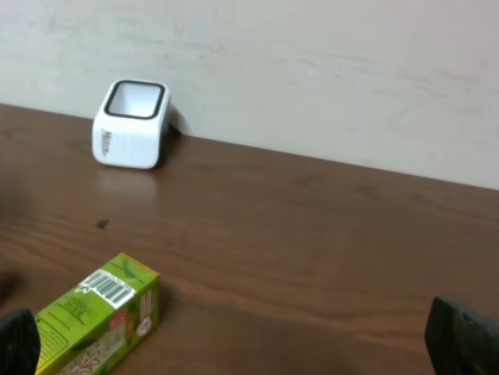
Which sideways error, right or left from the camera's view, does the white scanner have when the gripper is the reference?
Left

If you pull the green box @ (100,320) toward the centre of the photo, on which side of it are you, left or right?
Right

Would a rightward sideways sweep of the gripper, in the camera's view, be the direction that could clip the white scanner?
No

